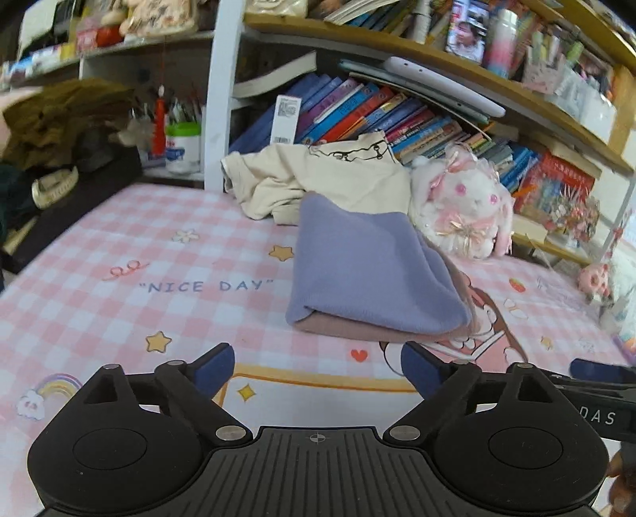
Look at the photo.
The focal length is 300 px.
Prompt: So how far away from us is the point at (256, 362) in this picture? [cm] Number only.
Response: 25.0

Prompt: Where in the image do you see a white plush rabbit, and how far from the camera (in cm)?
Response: (465, 203), 42.4 cm

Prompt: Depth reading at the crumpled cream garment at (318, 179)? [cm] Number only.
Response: 46.7

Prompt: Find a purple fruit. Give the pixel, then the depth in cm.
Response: not in the image

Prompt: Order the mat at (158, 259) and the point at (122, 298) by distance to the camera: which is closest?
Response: point at (122, 298)

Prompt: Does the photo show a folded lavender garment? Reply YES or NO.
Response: YES

